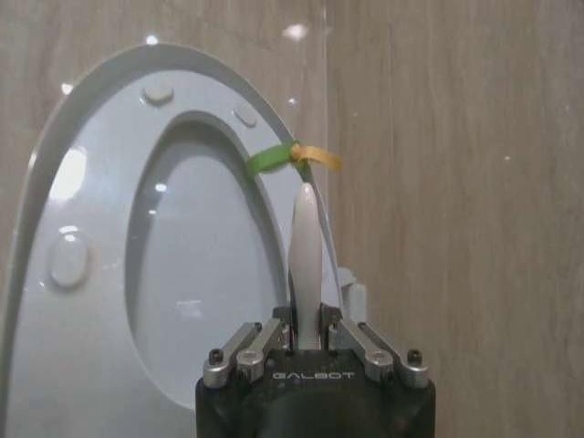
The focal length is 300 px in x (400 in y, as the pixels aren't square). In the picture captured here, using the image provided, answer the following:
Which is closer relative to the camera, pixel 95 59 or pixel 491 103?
pixel 491 103

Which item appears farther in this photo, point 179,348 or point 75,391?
point 179,348

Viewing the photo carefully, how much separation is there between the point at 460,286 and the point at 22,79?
0.938 m

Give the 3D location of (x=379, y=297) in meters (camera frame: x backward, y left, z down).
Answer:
(-0.781, -0.216, 0.151)

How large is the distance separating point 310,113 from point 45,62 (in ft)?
2.401

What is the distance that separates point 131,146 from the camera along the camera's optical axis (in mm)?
373

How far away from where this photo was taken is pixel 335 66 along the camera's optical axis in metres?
1.076

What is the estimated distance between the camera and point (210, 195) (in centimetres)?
45.6

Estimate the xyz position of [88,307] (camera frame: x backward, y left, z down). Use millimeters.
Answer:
(-289, 208, 64)

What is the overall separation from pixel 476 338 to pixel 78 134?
690 mm

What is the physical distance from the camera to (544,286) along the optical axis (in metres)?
0.484

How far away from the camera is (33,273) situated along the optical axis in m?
0.272

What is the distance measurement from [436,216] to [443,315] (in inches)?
6.32

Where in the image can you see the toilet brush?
(304, 264)

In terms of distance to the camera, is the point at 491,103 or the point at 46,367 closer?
the point at 46,367

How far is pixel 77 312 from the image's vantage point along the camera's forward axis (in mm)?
284

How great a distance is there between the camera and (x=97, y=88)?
0.383 m

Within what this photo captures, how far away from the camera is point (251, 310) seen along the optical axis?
0.449 meters
